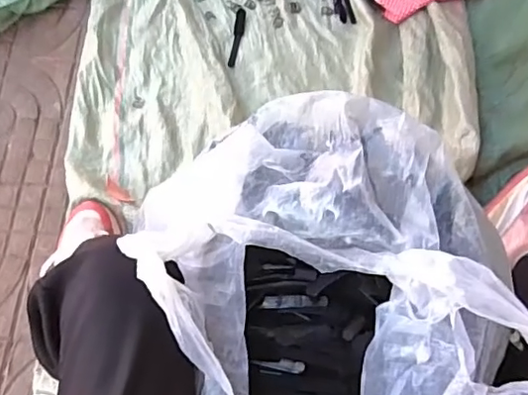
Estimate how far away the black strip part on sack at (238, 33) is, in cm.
100.2
